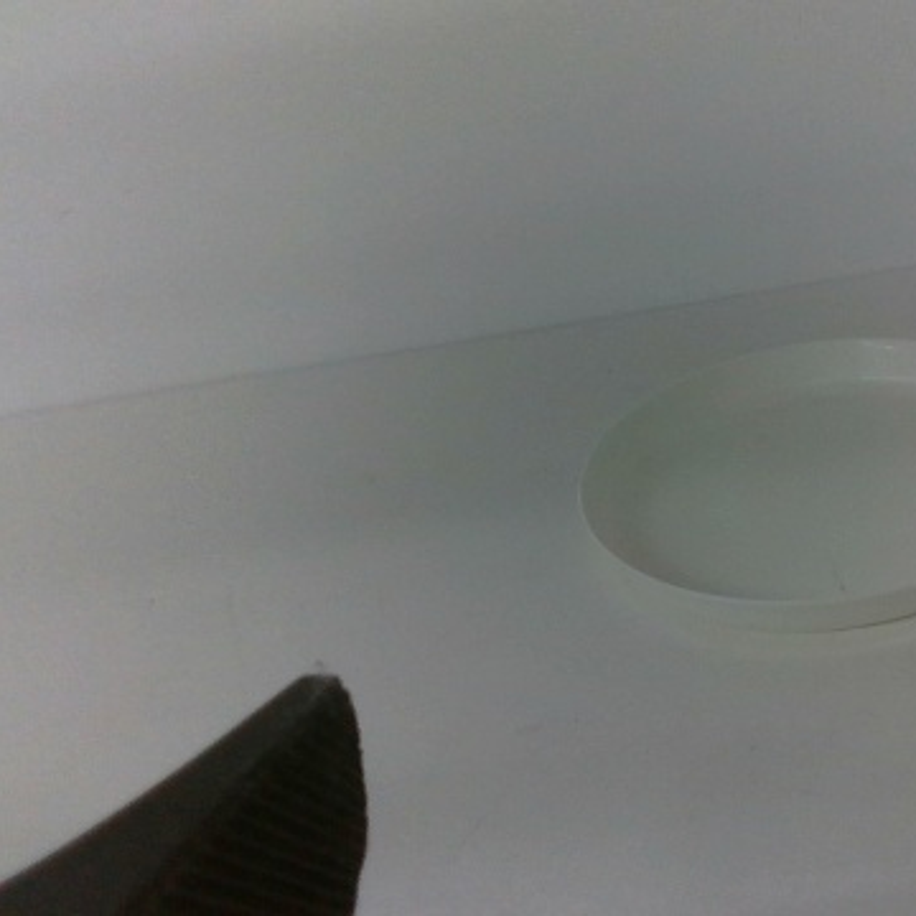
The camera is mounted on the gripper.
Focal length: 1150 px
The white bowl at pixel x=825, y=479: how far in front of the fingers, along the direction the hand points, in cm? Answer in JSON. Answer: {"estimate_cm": 32.1}
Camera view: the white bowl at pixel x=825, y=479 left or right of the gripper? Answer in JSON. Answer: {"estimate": "right"}
